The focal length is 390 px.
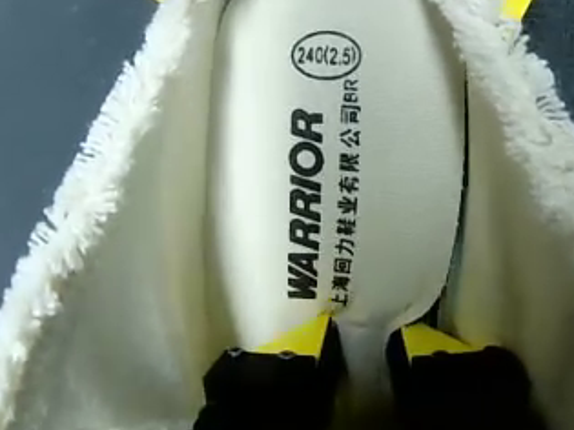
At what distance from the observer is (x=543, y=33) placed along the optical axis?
8.4 centimetres

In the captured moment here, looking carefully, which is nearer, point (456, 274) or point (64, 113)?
point (456, 274)

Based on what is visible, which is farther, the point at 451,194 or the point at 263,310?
the point at 263,310

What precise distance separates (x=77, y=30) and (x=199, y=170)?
122mm

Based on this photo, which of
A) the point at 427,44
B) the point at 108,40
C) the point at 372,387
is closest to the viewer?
the point at 427,44

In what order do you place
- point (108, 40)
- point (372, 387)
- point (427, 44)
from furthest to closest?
point (108, 40) > point (372, 387) > point (427, 44)

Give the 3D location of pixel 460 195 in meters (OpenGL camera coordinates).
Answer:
(0.035, 0.004, -0.073)

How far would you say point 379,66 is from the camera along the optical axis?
0.072 metres

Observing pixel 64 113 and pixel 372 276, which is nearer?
pixel 372 276

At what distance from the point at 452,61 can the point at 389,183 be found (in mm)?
28

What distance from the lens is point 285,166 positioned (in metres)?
0.083

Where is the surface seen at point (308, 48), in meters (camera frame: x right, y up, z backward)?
(0.004, 0.035, -0.075)

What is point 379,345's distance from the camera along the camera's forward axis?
8.9 centimetres

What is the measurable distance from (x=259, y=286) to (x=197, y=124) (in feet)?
0.132

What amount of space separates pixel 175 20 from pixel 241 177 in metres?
0.037

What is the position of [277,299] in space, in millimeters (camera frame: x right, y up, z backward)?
(-3, -21, -93)

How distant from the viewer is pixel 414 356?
0.068 m

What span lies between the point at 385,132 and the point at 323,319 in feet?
0.151

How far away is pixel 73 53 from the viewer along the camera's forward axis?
14.6 centimetres

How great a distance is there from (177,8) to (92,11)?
0.111 metres

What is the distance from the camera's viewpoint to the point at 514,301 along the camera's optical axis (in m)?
0.061

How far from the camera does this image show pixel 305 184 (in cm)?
8.3

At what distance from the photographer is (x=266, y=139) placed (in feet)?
0.272
